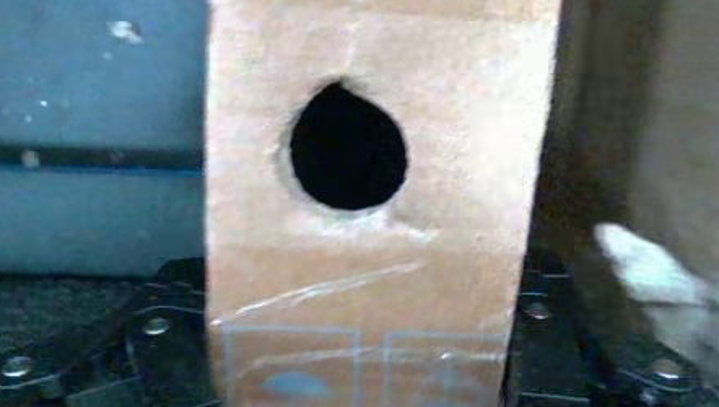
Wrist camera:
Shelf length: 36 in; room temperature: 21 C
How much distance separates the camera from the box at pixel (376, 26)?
About 96 mm.
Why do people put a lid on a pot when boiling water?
A lid keeps the heat in, so the water boils faster.
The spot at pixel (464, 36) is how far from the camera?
About 96 mm.
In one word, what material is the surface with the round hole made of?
Cardboard
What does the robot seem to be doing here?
It seems to be gripping or picking up a cardboard box.
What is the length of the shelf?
The shelf is 36 inches long.
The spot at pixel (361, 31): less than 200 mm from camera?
Yes.
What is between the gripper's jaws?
a piece of brown cardboard with a hole
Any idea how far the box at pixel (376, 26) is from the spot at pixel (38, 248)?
About 171 mm.
